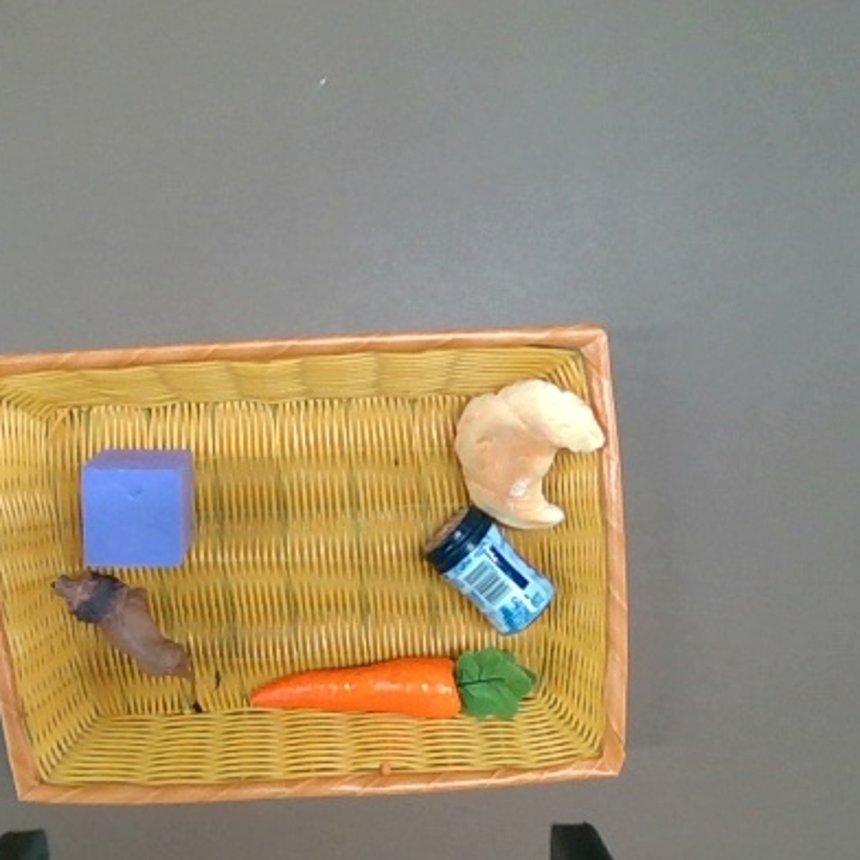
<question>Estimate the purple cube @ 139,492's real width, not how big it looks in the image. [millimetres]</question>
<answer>66 millimetres.</answer>
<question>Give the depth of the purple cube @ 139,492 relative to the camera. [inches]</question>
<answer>20.0 inches.</answer>
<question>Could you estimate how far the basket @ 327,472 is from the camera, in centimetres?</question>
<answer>56.8 centimetres.</answer>
